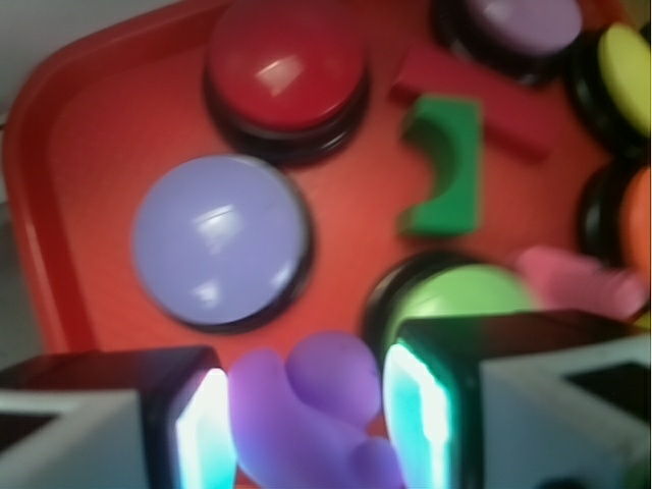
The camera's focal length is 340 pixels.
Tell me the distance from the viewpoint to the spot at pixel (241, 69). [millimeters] Roughly 145 millimeters.
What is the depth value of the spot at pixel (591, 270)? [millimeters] Approximately 143 millimeters.
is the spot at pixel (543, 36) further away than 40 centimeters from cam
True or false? False.
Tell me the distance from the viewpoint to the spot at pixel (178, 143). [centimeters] Somewhere near 17.6 centimeters.
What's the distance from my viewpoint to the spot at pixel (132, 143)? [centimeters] The camera is 17.5 centimeters from the spot at pixel (132, 143).
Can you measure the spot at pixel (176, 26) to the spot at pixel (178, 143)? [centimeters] 6.3 centimeters
